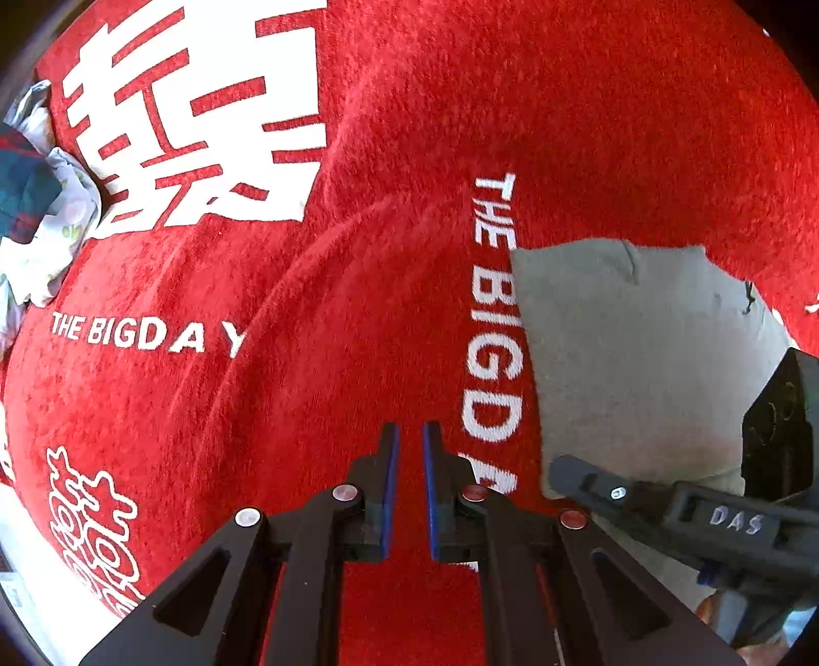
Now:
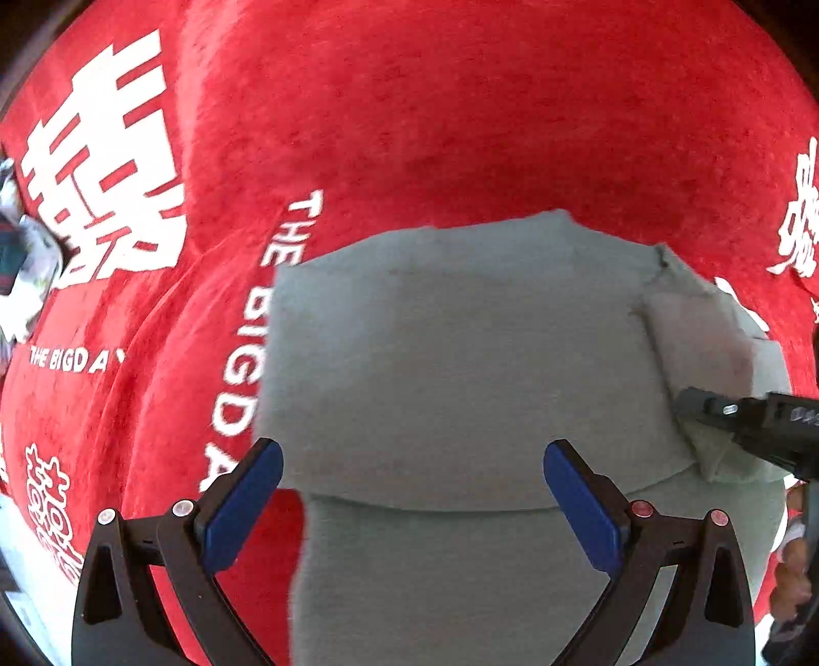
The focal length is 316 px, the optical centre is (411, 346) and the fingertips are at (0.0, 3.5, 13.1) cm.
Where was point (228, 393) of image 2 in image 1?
[478, 389]
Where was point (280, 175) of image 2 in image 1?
[476, 143]
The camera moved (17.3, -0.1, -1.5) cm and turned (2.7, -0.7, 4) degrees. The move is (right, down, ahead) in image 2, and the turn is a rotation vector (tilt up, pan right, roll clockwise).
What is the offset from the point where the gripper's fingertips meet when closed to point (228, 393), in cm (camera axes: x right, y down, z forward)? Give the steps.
In image 1: (478, 389)
Lens distortion: too large to triangulate
Depth by eye ~ 19.5 cm
Right of the camera ~ -13.0 cm
Down from the camera ~ 3.3 cm
From the fingertips = (right, down, depth) - fingertips = (-13.0, 3.3, 19.5) - (0.0, 3.5, 13.1) = (-13.0, -0.2, 6.4) cm
Would the fingertips close on that exact spot? no
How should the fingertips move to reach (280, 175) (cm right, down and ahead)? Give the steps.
In image 1: (476, 143)
Lens distortion: too large to triangulate
Depth by eye ~ 23.5 cm
Right of the camera ~ -11.7 cm
Down from the camera ~ -15.3 cm
From the fingertips = (right, down, depth) - fingertips = (-11.7, -15.3, 23.5) - (0.0, 3.5, 13.1) = (-11.7, -18.8, 10.4) cm
Would the fingertips close on that exact spot? no
